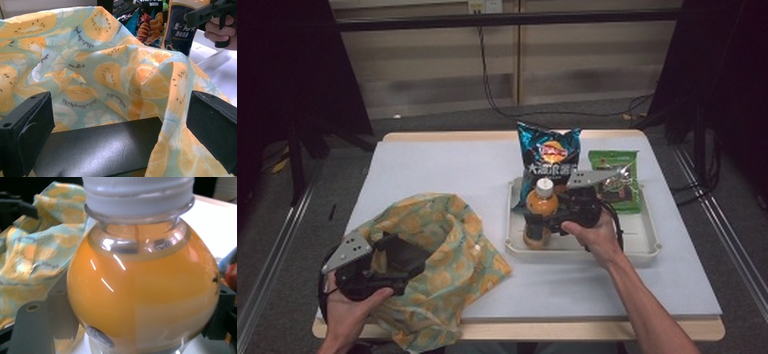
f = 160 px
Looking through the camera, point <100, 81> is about 20.8 cm away.
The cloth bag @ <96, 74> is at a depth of 20.3 cm.
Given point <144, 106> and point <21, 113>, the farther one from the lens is point <144, 106>.
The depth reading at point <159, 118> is 17.8 cm.
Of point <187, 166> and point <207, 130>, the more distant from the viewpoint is point <187, 166>.
